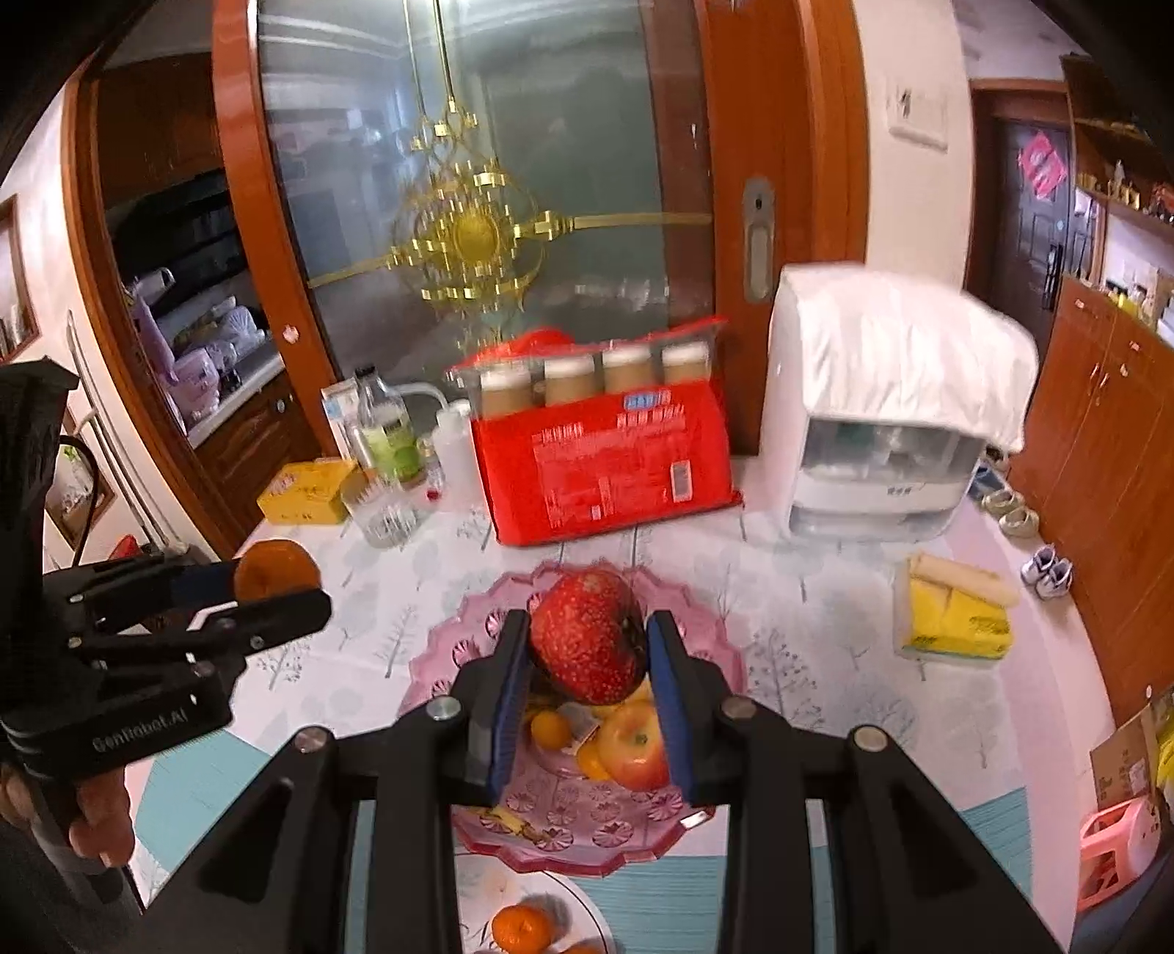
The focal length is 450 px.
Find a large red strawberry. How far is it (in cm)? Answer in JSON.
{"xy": [588, 635], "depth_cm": 10.7}
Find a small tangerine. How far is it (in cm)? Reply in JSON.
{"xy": [551, 729], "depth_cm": 33.4}
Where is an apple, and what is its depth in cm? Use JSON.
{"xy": [637, 745], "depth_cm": 27.6}
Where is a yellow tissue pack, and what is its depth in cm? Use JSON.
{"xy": [951, 609], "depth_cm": 31.8}
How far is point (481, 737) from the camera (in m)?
0.074
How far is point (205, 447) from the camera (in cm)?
103.8
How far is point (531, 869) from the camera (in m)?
0.218
